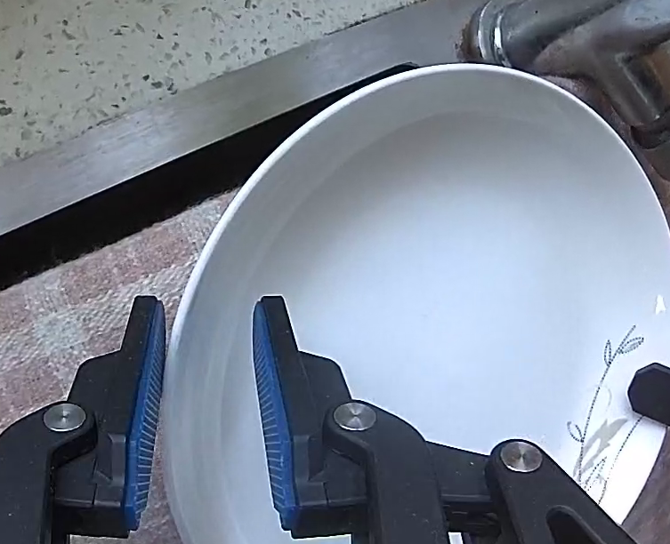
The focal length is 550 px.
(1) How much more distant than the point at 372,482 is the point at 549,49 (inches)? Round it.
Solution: 4 in.
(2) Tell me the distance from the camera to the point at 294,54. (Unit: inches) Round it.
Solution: 7 in.
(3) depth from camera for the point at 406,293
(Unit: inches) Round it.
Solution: 6 in.
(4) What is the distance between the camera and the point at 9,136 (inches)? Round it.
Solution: 6 in.
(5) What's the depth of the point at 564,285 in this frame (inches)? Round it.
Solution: 7 in.
